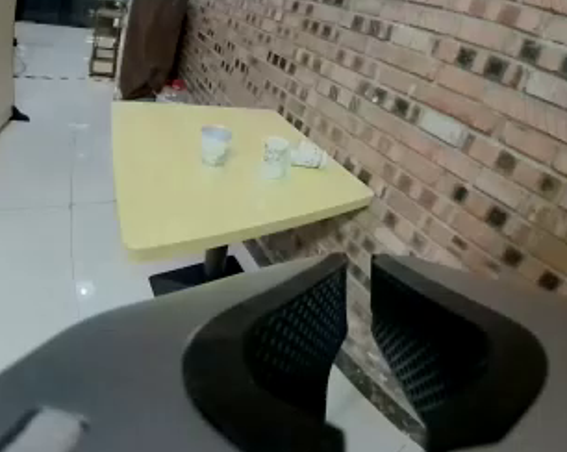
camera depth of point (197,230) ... 0.528 meters
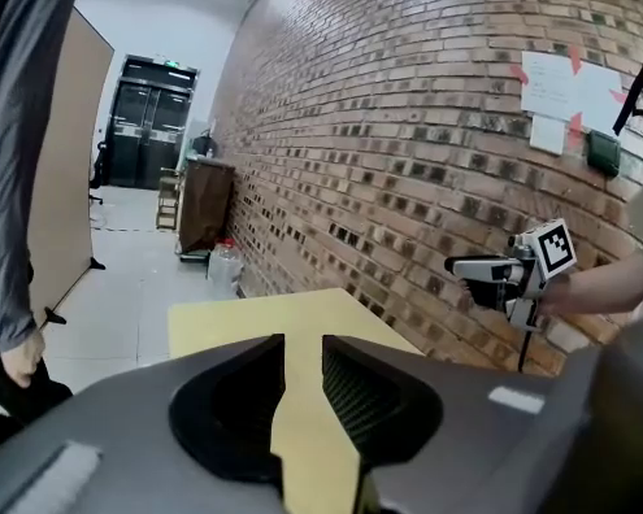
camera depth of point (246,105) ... 1.728 meters
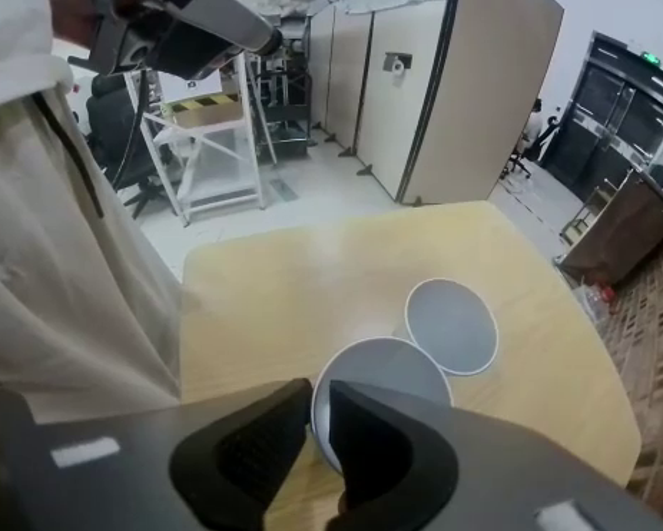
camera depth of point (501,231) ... 0.363 meters
